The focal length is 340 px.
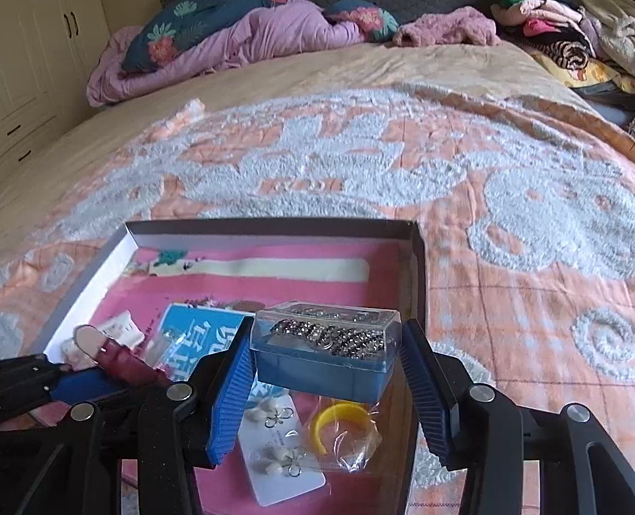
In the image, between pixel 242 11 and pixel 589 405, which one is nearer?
pixel 589 405

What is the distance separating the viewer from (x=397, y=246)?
0.269 metres

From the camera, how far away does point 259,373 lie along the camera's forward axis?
0.363ft

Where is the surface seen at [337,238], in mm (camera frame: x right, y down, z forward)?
(16, -15, 284)

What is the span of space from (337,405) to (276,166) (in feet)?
1.122

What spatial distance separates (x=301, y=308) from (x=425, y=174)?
0.313 m

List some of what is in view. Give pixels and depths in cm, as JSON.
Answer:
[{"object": "orange-and-white tufted bedspread", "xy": [528, 233], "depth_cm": 27.3}]

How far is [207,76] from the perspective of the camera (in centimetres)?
124.5

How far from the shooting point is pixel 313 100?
638 millimetres

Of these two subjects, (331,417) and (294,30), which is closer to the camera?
(331,417)

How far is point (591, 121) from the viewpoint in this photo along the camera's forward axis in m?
0.400

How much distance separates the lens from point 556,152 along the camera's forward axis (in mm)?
381

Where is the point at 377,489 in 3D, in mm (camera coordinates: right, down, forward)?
(30, 122, 147)

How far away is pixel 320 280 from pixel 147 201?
1.001 feet

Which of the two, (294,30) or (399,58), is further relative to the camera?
(294,30)

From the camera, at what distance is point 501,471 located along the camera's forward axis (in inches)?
1.98

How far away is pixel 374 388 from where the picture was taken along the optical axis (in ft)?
0.317

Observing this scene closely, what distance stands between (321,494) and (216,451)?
117 mm
